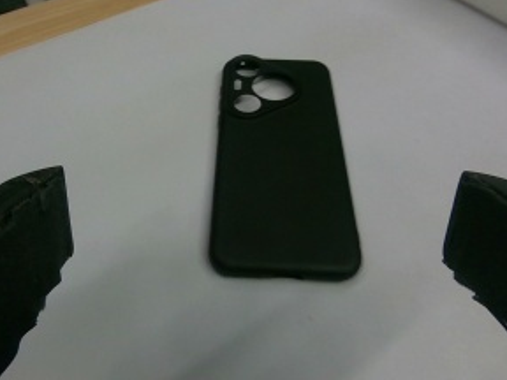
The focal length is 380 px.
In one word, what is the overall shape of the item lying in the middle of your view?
Rectangular

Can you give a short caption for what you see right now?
A black phone case lies on a pale surface between two dark gripper fingers.

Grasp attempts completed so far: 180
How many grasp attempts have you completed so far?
180 grasp attempts

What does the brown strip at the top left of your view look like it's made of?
Wood or wood-look material

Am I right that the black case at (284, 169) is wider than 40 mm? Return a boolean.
True

